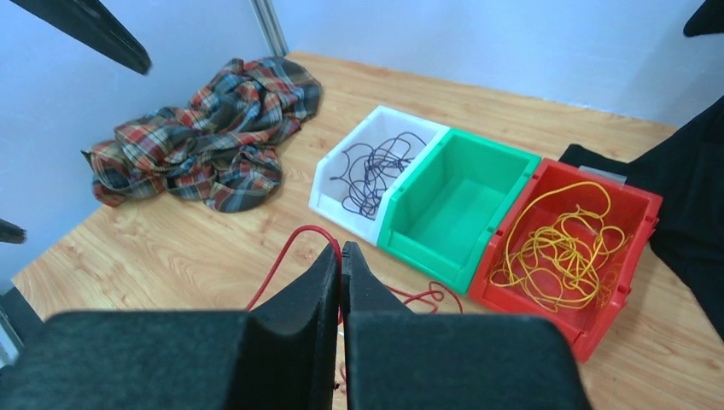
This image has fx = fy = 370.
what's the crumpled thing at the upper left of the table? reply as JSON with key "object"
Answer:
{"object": "plaid cloth"}
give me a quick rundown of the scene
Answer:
A wood-look table has white, green and red bins side by side, with dark cord in the white one, yellow cord in the red one and nothing in the green one. A crumpled plaid cloth lies at the upper left and black fabric is at the right. The gripper is in the foreground with a red cord at its fingers.
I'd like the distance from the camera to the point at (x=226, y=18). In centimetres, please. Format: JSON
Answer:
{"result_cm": 76.8}
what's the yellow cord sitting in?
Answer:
The yellow cord is in the red bin.
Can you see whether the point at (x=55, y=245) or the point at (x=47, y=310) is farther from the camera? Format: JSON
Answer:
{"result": "point at (x=55, y=245)"}
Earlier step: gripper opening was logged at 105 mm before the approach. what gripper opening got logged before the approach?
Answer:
105 mm
